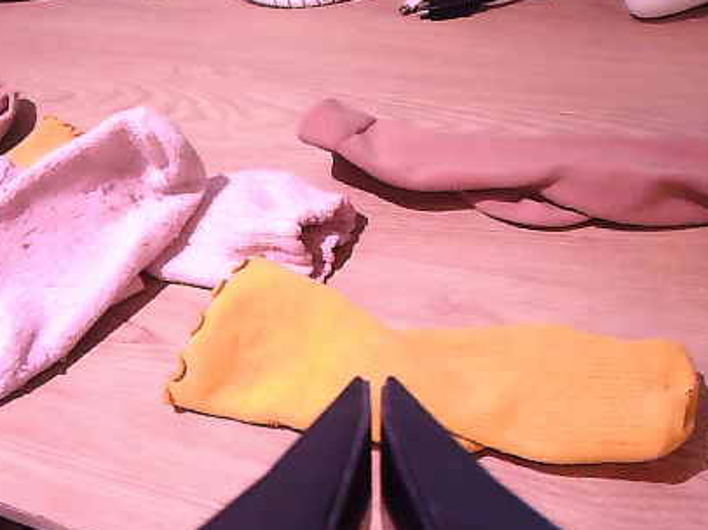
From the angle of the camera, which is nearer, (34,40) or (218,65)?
(218,65)

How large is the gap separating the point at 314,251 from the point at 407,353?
8.7 centimetres

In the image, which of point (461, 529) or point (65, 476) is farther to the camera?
point (65, 476)

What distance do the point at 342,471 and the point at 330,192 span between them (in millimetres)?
327

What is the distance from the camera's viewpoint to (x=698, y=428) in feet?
1.035

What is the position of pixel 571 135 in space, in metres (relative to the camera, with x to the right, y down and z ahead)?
(0.119, -0.071, 0.431)

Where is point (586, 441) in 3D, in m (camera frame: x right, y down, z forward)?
(0.086, 0.065, 0.292)

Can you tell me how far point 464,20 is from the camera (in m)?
0.554

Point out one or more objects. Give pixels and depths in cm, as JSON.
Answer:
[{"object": "stretched orange-yellow sock", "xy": [438, 372], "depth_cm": 32.7}, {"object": "fluffy white sock", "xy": [56, 234], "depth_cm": 41.1}, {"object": "long brown-mauve sock", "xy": [578, 171], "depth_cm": 39.2}]

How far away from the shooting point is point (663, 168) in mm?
380

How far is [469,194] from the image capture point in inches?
16.72

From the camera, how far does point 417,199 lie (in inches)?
17.23

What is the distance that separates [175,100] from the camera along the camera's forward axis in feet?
1.821

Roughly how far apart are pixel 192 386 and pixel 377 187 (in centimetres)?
15.9

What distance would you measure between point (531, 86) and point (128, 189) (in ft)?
0.820

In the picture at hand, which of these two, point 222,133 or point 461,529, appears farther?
point 222,133

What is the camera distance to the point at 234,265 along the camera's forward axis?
41.4 centimetres

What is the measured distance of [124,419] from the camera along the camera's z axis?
373 mm
